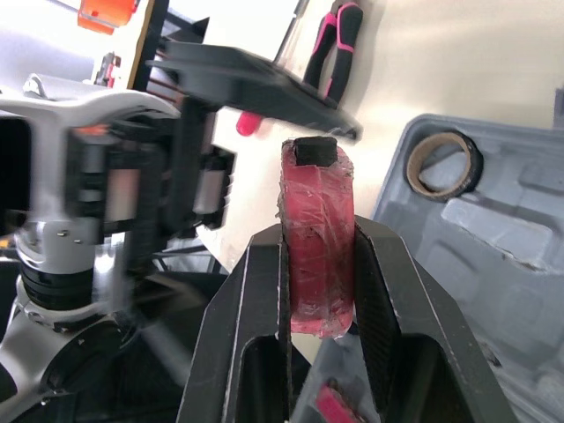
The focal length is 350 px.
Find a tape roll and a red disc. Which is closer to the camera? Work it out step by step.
Tape roll: at (445, 164), depth ≈ 20.0 cm
Red disc: at (318, 263), depth ≈ 8.3 cm
Comparison: 8.3 < 20.0
Answer: red disc
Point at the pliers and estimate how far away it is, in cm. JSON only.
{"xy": [339, 35], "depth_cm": 27.9}
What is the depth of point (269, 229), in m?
0.089
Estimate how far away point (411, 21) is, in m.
0.257
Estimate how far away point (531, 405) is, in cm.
14.5
